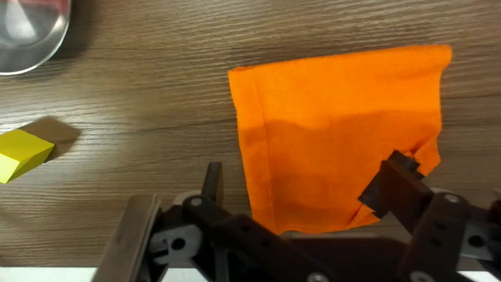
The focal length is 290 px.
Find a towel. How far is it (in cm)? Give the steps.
Pixel: (334, 110)
Opposite edges: (241, 154), (439, 130)
Size in the image = √((439 − 241)² + (154 − 130)²) = 199 px
Physical size ≈ 15.1 cm
Distance from the camera = focal length × physical size / size in the image = 290 × 15.1 / 199 = 22.0 cm
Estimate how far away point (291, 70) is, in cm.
20.9
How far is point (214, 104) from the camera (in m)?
0.24
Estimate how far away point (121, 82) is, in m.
0.24
